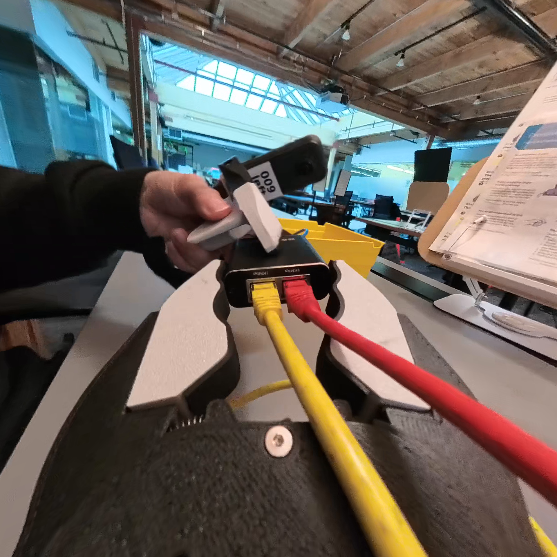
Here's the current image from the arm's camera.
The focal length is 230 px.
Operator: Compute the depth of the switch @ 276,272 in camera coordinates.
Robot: approximately 0.12 meters
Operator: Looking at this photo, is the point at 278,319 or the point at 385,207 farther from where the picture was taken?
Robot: the point at 385,207
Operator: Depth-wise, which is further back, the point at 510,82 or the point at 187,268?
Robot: the point at 510,82
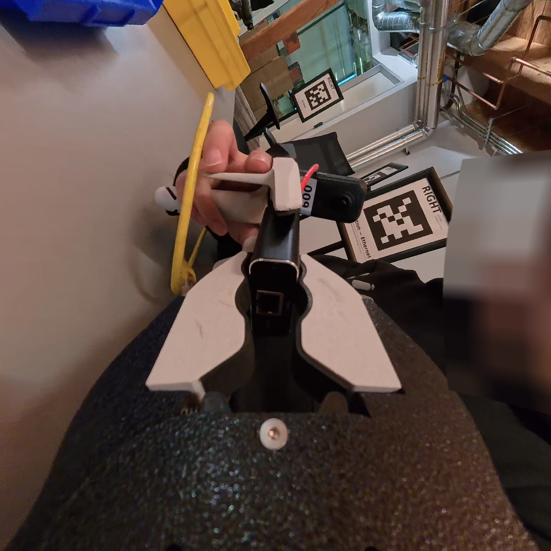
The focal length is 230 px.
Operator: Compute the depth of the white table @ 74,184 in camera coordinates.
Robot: approximately 0.18 meters
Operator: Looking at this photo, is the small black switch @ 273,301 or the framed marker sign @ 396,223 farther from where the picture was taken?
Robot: the framed marker sign
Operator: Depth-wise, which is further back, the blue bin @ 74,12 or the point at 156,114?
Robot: the point at 156,114
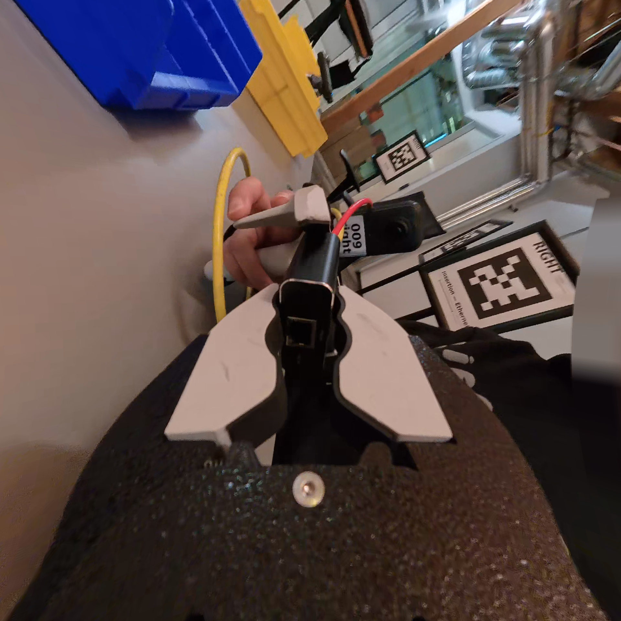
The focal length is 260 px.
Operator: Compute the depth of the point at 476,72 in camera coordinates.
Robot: approximately 3.79 meters
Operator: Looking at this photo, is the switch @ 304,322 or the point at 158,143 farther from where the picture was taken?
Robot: the point at 158,143
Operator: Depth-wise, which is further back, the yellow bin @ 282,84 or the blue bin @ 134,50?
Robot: the yellow bin
